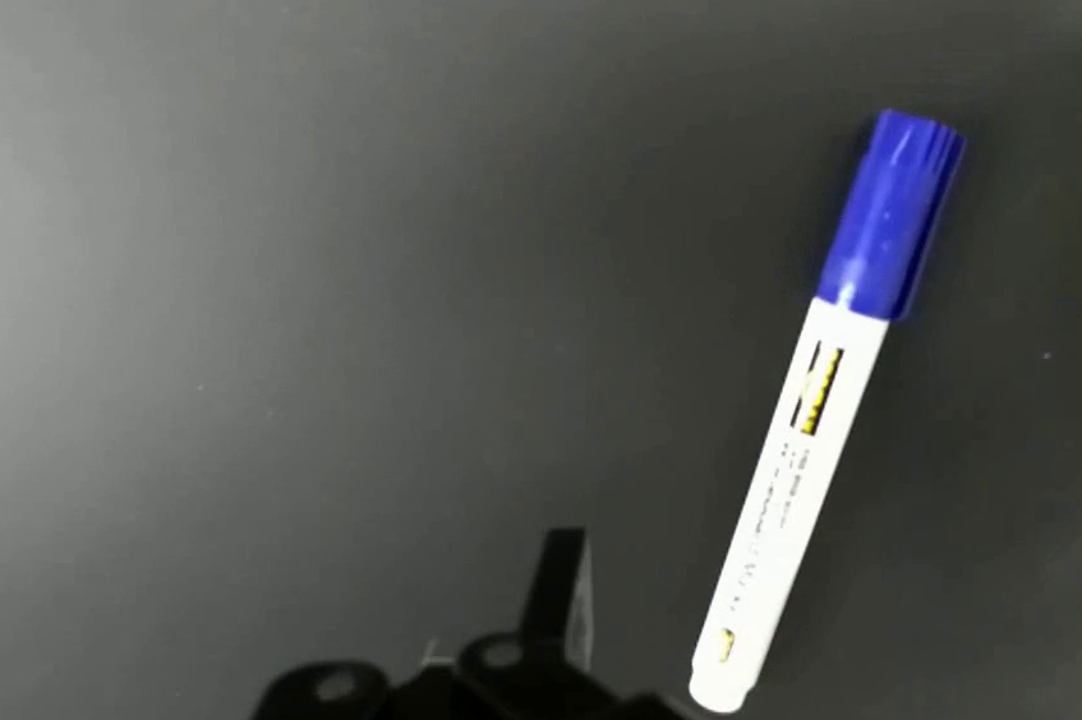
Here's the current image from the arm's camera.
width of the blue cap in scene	0.017 metres
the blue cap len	0.036 metres
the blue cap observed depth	0.172 metres
